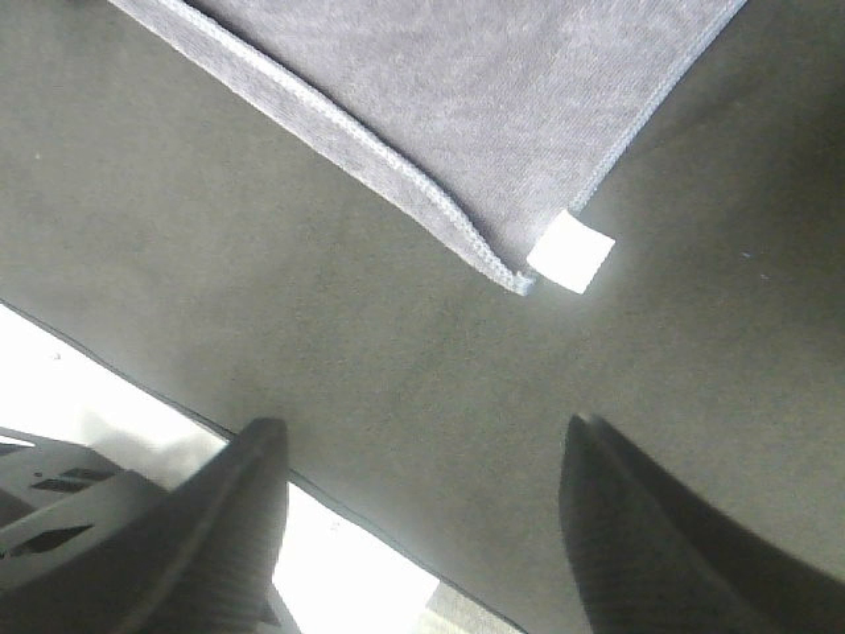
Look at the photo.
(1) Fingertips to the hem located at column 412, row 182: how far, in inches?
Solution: It's 6.8 inches.
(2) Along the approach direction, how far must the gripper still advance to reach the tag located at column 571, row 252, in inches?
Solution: Approximately 6.0 inches.
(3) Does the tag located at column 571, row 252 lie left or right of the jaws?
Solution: Right for the tag located at column 571, row 252.
